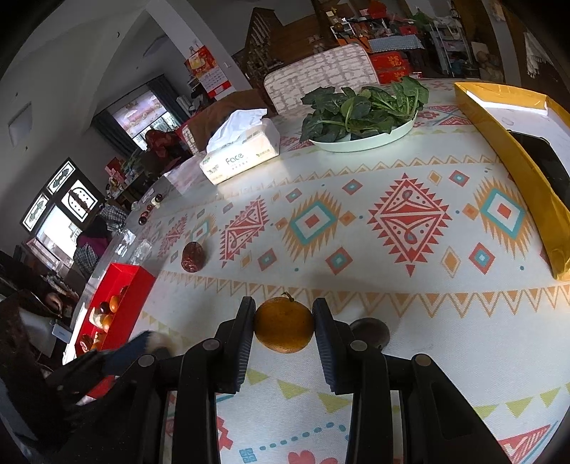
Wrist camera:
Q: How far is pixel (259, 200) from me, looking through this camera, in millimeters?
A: 279 mm
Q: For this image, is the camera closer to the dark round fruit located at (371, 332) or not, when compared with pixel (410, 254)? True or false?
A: true
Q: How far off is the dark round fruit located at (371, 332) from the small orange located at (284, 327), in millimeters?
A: 46 mm
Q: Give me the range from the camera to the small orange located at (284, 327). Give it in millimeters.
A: 107 mm
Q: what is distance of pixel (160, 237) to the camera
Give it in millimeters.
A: 396 mm
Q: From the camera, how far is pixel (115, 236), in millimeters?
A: 729 mm
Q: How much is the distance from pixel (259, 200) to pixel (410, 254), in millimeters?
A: 197 mm
